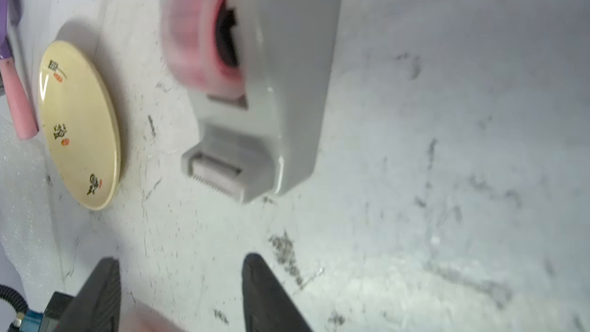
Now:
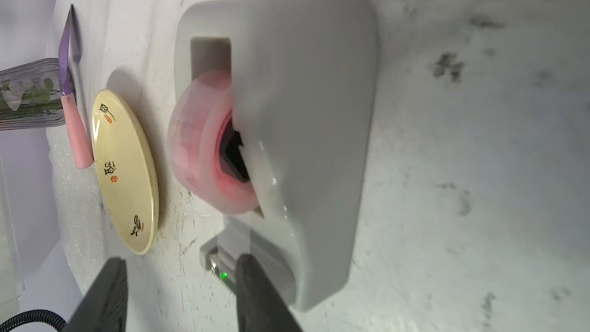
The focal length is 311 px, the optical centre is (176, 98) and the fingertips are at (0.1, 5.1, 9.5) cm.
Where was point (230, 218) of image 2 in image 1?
[208, 126]
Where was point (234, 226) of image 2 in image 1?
[213, 134]
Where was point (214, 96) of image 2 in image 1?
out of view
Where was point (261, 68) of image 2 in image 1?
out of view
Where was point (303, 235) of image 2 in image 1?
[283, 113]
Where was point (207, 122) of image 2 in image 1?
[204, 5]
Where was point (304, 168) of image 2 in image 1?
[290, 45]
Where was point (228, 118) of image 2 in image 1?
out of view
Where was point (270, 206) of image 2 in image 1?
[257, 89]
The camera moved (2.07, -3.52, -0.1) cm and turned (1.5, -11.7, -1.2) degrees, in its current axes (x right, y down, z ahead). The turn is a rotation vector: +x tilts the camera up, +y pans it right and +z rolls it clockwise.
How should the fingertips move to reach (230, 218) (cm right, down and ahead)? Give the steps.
In image 1: (208, 126)
Lens distortion: small, but non-square pixels can throw off triangulation
Estimated depth ≈ 15.1 cm
Right of the camera ≈ 2.6 cm
Down from the camera ≈ 5.4 cm
Offset = (right, down, depth) - fingertips = (2.6, 5.4, 15.1) - (0.1, 5.1, 9.5) = (2.5, 0.3, 5.6) cm
Would closing now pinch that exact spot? no
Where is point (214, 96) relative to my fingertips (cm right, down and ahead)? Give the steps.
In image 1: out of view, so can't triangulate
Estimated depth ≈ 10.6 cm
Right of the camera = (x - centre x) · depth / focal length = (214 - 176) · 10.6 / 311 = 1.3 cm
Down from the camera = (y - centre y) · depth / focal length = (96 - 98) · 10.6 / 311 = -0.1 cm
Offset = (right, down, depth) - fingertips = (1.3, -0.1, 10.6) - (0.1, 5.1, 9.5) = (1.2, -5.2, 1.1) cm
Would closing now pinch that exact spot? no
